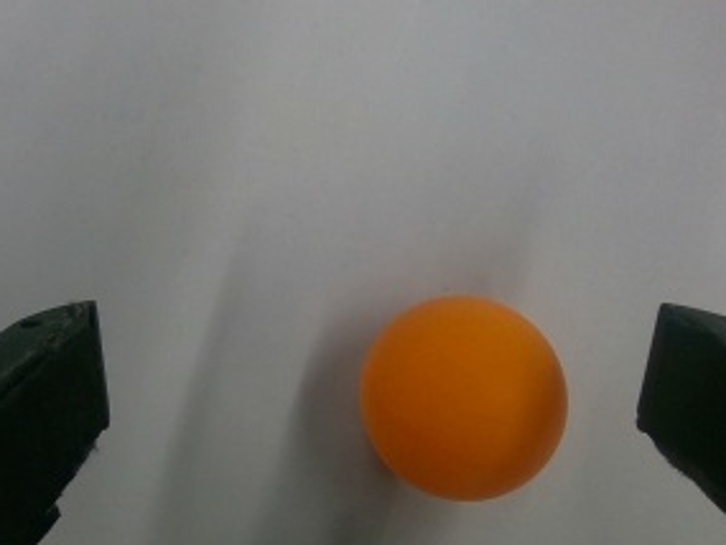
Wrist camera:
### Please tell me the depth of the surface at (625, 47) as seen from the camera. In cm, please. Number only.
15.0

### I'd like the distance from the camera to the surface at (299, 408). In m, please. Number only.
0.135

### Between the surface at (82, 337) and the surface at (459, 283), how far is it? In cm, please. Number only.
9.1

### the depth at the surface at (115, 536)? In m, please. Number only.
0.128

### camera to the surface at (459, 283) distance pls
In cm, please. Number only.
14.1

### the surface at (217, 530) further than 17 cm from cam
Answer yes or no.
No.

